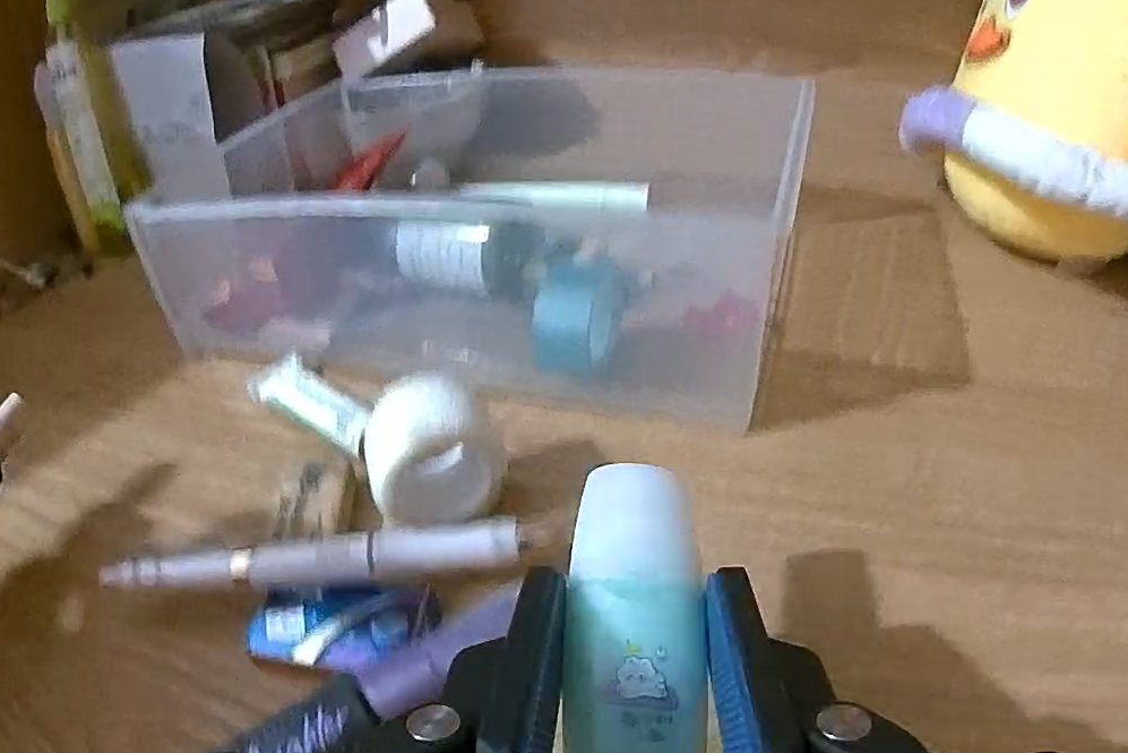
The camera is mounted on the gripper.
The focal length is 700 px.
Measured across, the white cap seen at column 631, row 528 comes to 2.1 cm.
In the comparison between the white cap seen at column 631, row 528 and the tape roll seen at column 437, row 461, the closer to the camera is the white cap.
